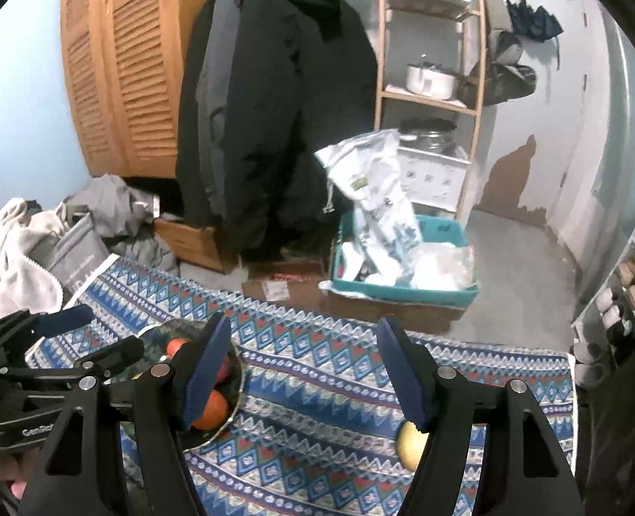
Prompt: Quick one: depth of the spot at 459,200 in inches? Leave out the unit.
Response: 27.8

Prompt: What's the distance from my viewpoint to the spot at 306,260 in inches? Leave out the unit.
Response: 36.5

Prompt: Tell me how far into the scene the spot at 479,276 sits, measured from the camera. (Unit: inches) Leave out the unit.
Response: 41.9

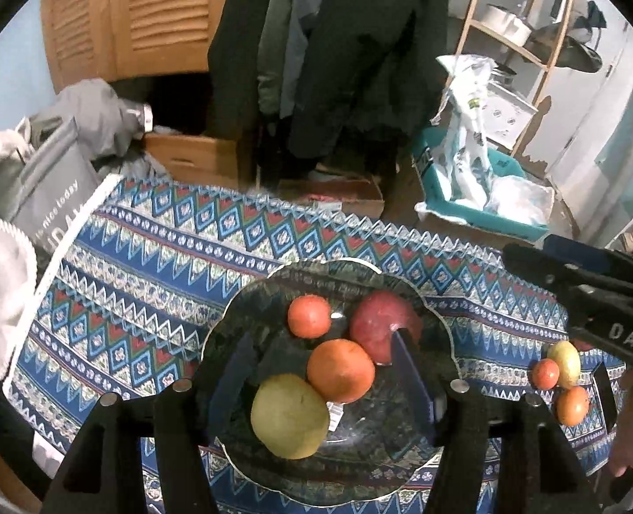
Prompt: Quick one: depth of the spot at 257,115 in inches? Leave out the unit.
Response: 19.7

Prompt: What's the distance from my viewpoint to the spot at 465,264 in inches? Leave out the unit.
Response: 13.1

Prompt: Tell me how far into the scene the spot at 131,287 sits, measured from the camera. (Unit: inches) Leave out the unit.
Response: 11.0

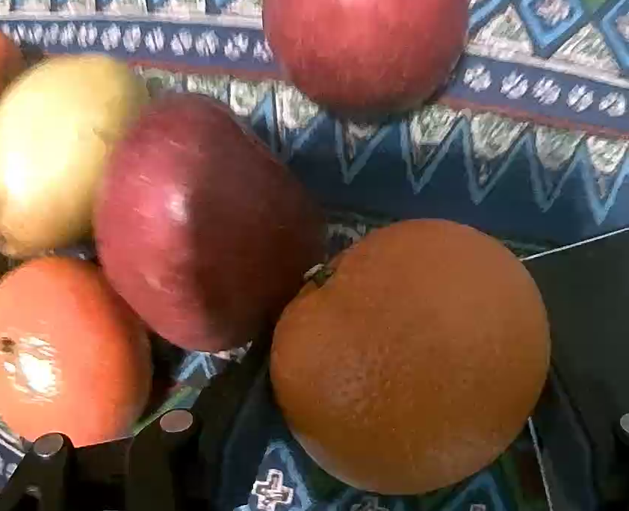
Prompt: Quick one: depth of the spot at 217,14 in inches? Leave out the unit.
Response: 7.2

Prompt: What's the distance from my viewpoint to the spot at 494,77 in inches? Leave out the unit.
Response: 6.3

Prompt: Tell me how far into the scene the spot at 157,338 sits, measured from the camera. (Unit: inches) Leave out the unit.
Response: 6.6

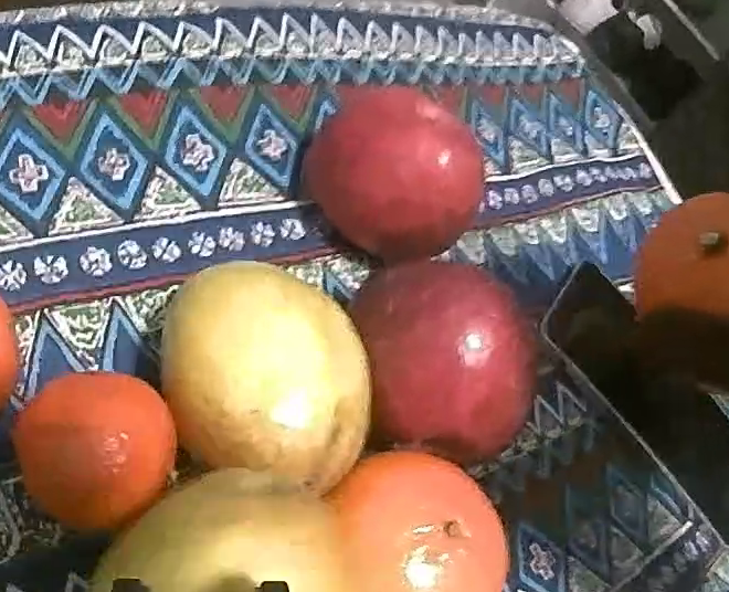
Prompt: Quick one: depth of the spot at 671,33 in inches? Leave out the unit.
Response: 37.6

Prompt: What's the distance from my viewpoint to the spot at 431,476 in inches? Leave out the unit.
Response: 7.7

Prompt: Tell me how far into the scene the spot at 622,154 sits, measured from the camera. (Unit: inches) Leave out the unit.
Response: 16.9

